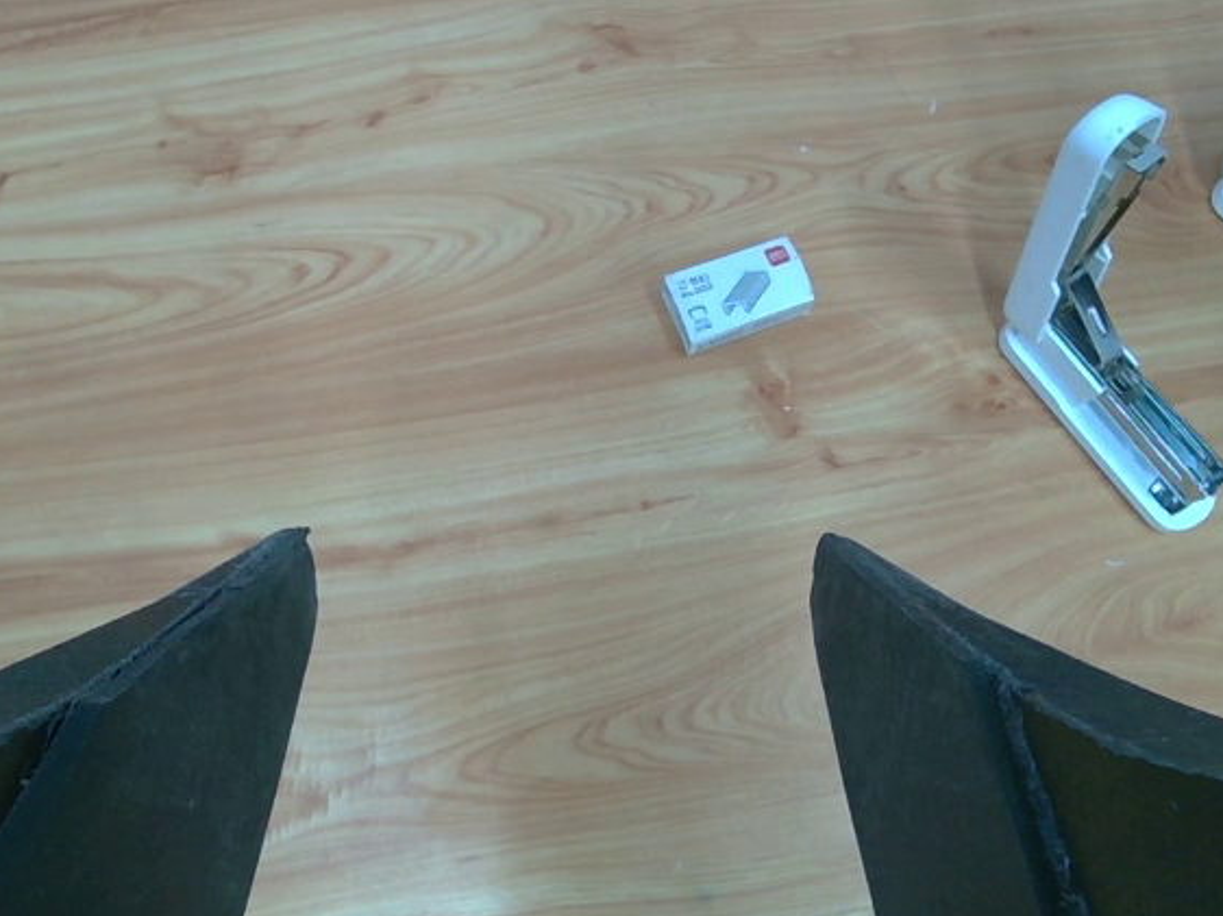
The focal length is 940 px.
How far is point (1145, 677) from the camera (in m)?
0.355
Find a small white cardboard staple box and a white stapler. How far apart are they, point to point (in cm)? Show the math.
Small white cardboard staple box: at (740, 292), depth ≈ 37.3 cm
White stapler: at (1063, 344), depth ≈ 36.0 cm
Difference in the image plane ≈ 12.4 cm
Depth difference = 37.3 - 36.0 = 1.3 cm
Distance = √(difference in the image plane² + depth difference²) = √(12.4² + 1.3²) = 12.5 cm
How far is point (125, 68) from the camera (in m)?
0.412
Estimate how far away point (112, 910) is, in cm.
8.2
